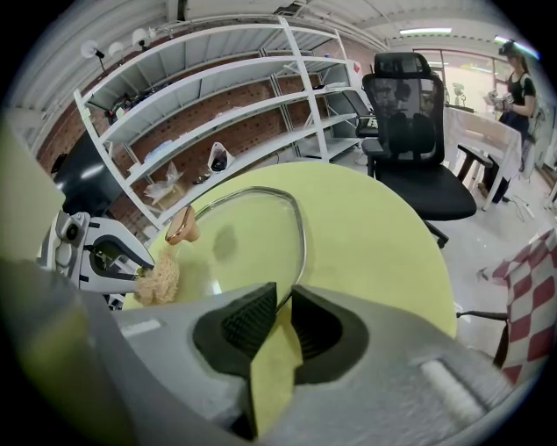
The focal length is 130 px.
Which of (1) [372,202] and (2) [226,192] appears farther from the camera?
(2) [226,192]

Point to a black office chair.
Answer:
[410, 112]

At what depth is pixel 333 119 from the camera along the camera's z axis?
149.7cm

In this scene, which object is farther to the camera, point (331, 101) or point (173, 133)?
point (331, 101)

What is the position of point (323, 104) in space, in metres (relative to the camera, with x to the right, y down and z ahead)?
(0.824, -2.192, 1.866)

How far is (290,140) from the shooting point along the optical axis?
128.0 cm

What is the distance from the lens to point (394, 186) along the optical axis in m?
0.497

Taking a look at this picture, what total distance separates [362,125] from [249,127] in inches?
58.93

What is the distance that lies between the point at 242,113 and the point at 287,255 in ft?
4.237

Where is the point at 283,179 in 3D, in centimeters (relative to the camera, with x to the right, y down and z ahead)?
(1.1, -9.5, 27.9)

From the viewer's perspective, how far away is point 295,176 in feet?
0.892

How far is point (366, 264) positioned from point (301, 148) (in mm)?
2366

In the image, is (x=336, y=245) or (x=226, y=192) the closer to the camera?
(x=336, y=245)

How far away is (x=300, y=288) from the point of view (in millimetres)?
97

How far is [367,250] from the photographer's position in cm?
11.5

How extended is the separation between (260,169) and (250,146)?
1.635m

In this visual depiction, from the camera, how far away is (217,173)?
3.812 feet

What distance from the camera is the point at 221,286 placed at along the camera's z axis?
14.6cm
